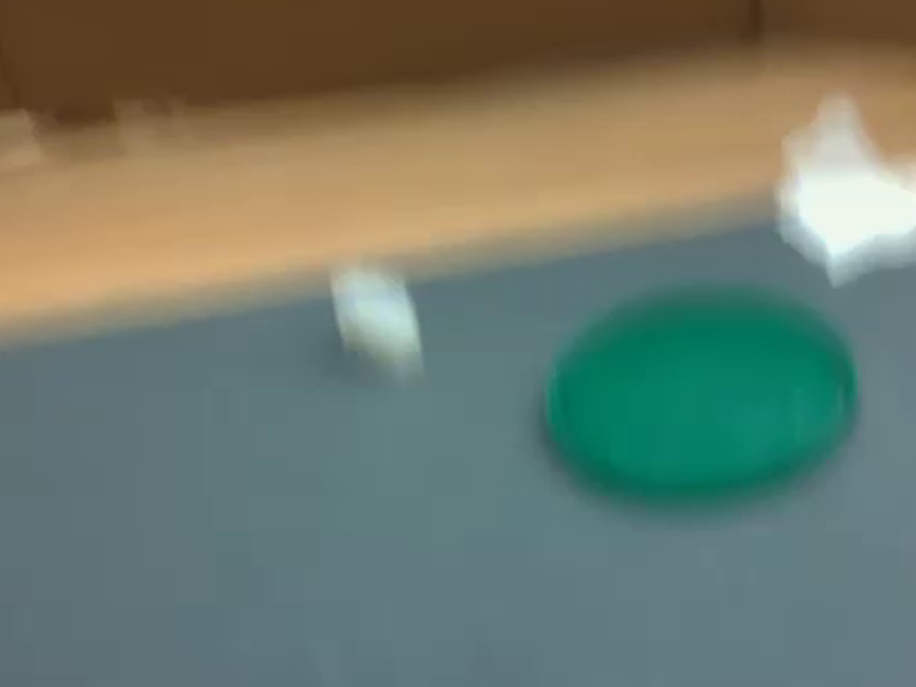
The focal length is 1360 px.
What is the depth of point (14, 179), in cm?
54.7
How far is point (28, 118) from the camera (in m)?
0.593
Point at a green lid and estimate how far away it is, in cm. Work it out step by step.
Location: (698, 395)
Opposite edges: (548, 395), (854, 395)
Size in the image = 854 − 548 = 306 px
Actual size ≈ 8.4 cm
Distance from the camera = focal length × actual size / size in the image = 1360 × 8.4 / 306 = 37.3 cm
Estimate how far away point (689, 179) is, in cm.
46.7
